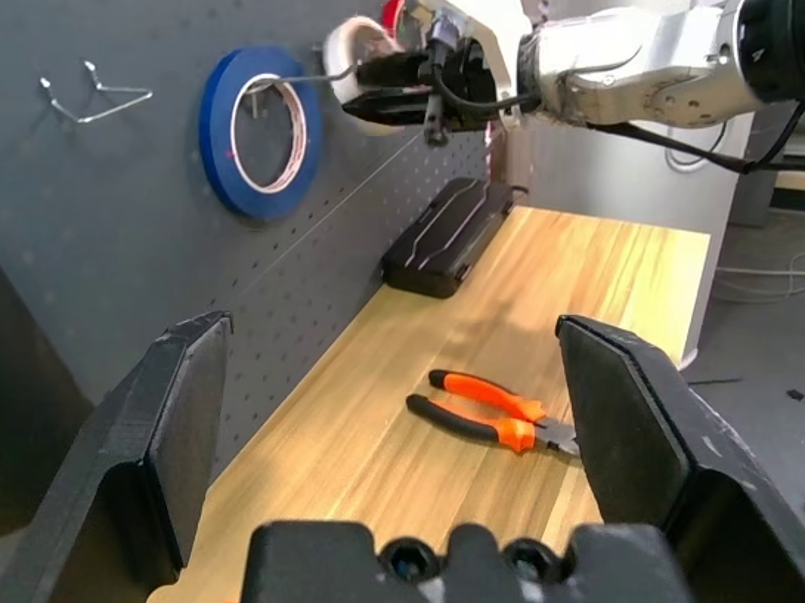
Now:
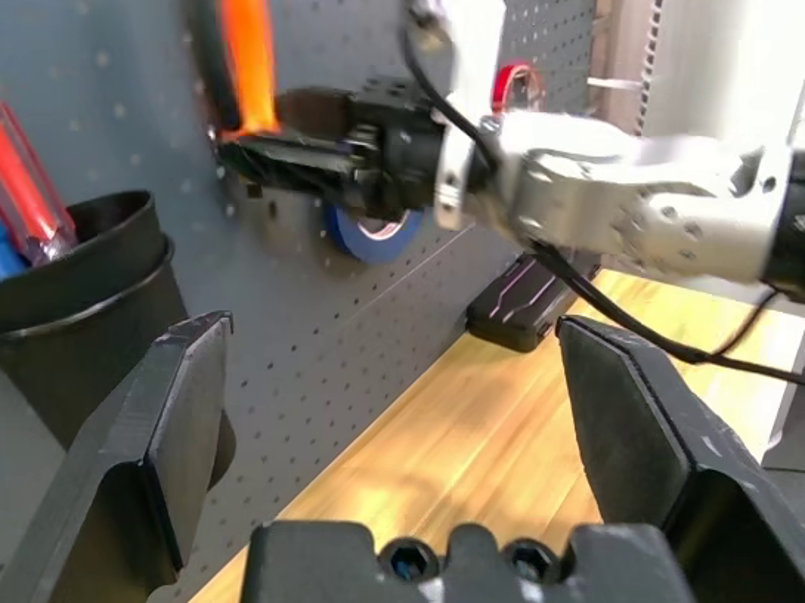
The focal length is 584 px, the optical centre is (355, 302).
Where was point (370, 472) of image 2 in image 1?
[294, 441]
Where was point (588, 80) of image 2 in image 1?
hidden
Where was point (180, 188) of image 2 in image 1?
[18, 149]
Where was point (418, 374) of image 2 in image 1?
[338, 334]
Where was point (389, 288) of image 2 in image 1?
[292, 246]
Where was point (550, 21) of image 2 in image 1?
out of view
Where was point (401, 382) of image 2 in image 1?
[319, 343]
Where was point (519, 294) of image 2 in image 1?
[433, 240]
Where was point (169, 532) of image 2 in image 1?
on the gripper
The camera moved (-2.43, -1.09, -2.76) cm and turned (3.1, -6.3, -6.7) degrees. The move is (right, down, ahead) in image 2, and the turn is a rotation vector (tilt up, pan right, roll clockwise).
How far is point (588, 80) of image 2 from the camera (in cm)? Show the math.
Same point in image 1: hidden, so can't triangulate
Depth: about 74.5 cm
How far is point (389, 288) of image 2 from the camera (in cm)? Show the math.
Same point in image 1: (292, 246)
Lens distortion: small
With the camera's turn undone = (292, 246) rotated by (-3.1, 6.3, 6.7) degrees = (361, 275)
Disparity in x = 361 - 389 = -28 px
Pixels from centre = 361 - 355 = 6 px
Depth = (focal length * move right - pixels from centre * move ahead) / disparity = (584 * (-2.43) - 6 * (-2.76)) / (-28) = (-1419.12 - (-16.56)) / (-28) = -1402.56 / (-28) = 50.1 cm
